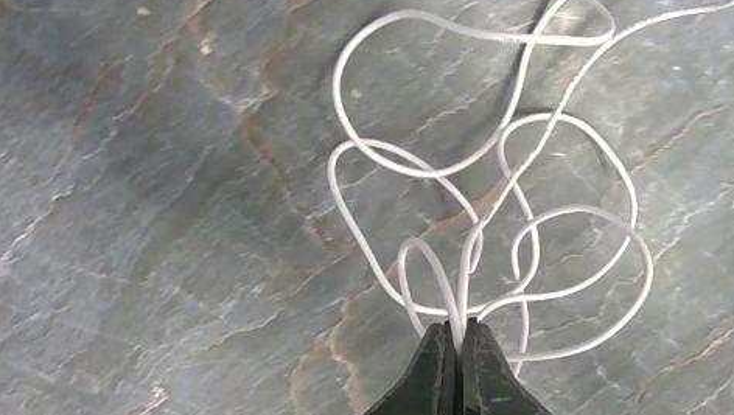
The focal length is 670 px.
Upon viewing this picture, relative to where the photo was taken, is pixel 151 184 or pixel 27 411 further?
pixel 27 411

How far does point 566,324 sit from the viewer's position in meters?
0.22

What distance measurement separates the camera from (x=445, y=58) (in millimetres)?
177

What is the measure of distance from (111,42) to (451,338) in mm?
101

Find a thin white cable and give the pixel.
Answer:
(527, 182)

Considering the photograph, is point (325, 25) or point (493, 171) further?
point (493, 171)

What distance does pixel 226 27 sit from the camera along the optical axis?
0.539ft

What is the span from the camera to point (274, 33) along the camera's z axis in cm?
16.7

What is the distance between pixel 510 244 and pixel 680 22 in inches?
3.21

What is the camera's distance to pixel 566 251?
21.0cm

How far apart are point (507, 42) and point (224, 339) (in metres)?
0.12

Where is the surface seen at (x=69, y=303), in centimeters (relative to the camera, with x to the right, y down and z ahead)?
(-7.6, 2.5, 18.6)

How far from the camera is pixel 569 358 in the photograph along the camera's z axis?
230mm

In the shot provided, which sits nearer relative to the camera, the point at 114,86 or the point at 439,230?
the point at 114,86

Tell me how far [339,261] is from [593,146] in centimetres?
8.3

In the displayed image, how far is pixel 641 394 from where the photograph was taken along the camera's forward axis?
0.809 feet

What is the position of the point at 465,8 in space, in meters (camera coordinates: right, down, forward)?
(0.026, -0.051, 0.172)

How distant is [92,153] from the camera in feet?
0.56
